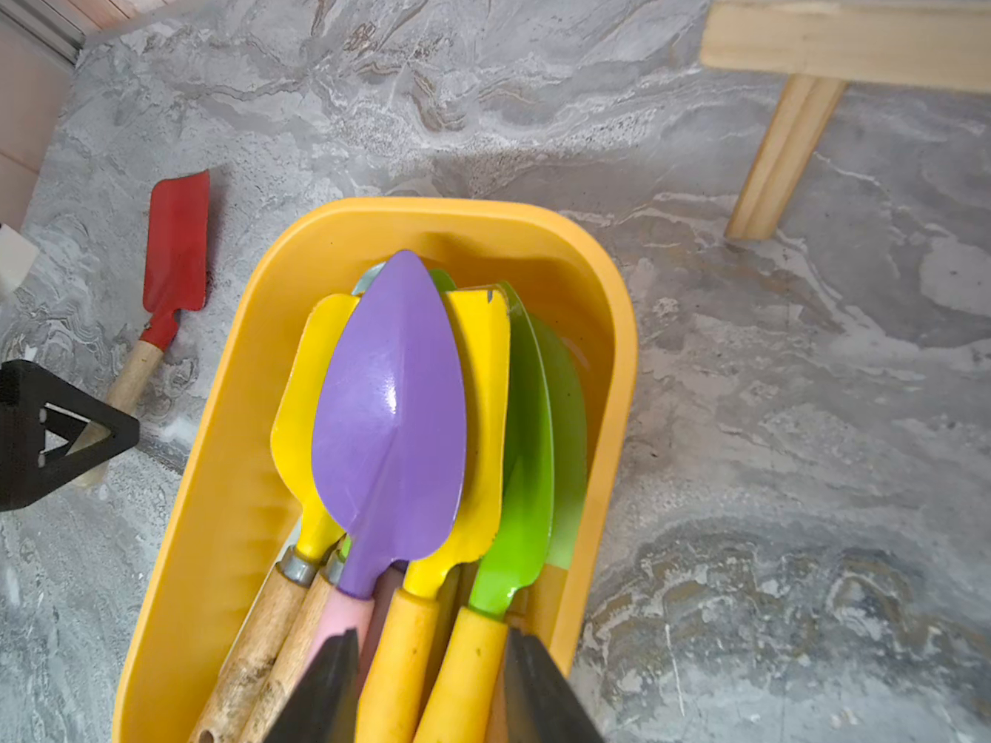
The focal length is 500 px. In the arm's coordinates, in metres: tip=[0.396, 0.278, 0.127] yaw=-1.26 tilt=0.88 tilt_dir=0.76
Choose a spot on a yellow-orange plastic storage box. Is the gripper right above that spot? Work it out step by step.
Yellow-orange plastic storage box: at (486, 240)
Spot straight below the gripper: (576, 602)
Error right in the picture ≈ -0.010 m
Error up in the picture ≈ 0.119 m
Picture right, in the arm's axes = (cos(yaw), sin(yaw)) = (cos(-1.26), sin(-1.26)) = (0.306, -0.952)
Picture up, in the arm's axes = (-sin(yaw), cos(yaw)) = (0.952, 0.306)
Move = error right × picture right + error up × picture up = -0.010 × (0.306, -0.952) + 0.119 × (0.952, 0.306) = (0.110, 0.046) m
Target = tip + move = (0.396, 0.278) + (0.110, 0.046) = (0.506, 0.324) m
Distance to move = √(0.110² + 0.046²) = 0.119 m
Lined up (within 0.02 m)? 0.119 ≥ 0.02, so no
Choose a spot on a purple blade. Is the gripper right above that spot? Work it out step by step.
Purple blade: at (387, 441)
Spot straight below the gripper: (576, 602)
Error right in the picture ≈ -0.048 m
Error up in the picture ≈ 0.052 m
Picture right, in the arm's axes = (cos(yaw), sin(yaw)) = (cos(-1.26), sin(-1.26)) = (0.306, -0.952)
Picture up, in the arm's axes = (-sin(yaw), cos(yaw)) = (0.952, 0.306)
Move = error right × picture right + error up × picture up = -0.048 × (0.306, -0.952) + 0.052 × (0.952, 0.306) = (0.035, 0.062) m
Target = tip + move = (0.396, 0.278) + (0.035, 0.062) = (0.431, 0.340) m
Distance to move = √(0.035² + 0.062²) = 0.071 m
Lined up (within 0.02 m)? 0.071 ≥ 0.02, so no
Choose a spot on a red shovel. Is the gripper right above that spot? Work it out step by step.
Red shovel: at (175, 265)
Spot straight below the gripper: (576, 602)
Error right in the picture ≈ -0.253 m
Error up in the picture ≈ 0.190 m
Picture right, in the arm's axes = (cos(yaw), sin(yaw)) = (cos(-1.26), sin(-1.26)) = (0.306, -0.952)
Picture up, in the arm's axes = (-sin(yaw), cos(yaw)) = (0.952, 0.306)
Move = error right × picture right + error up × picture up = -0.253 × (0.306, -0.952) + 0.190 × (0.952, 0.306) = (0.103, 0.299) m
Target = tip + move = (0.396, 0.278) + (0.103, 0.299) = (0.499, 0.577) m
Distance to move = √(0.103² + 0.299²) = 0.316 m
Lined up (within 0.02 m)? 0.316 ≥ 0.02, so no
